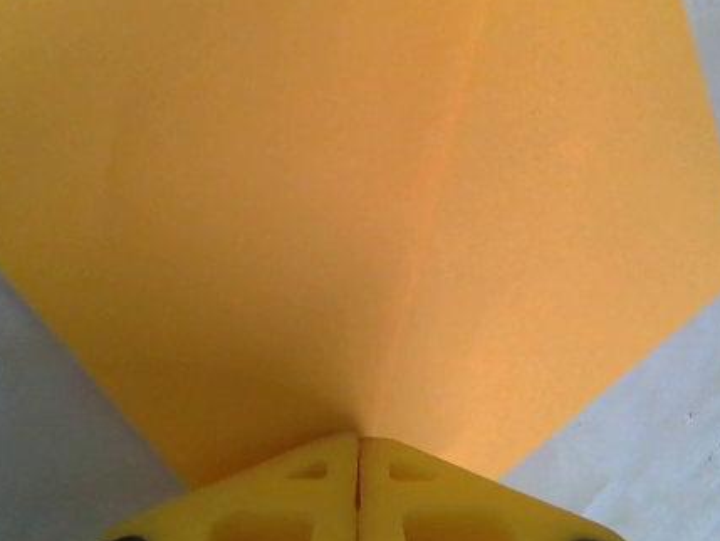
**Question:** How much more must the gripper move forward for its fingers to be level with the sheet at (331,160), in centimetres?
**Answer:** 0.8 centimetres.

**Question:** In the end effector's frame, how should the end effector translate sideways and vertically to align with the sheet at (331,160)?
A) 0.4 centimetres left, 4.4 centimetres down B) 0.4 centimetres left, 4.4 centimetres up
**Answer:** B) 0.4 centimetres left, 4.4 centimetres up

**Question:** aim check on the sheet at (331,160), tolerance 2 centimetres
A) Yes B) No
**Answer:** B) No

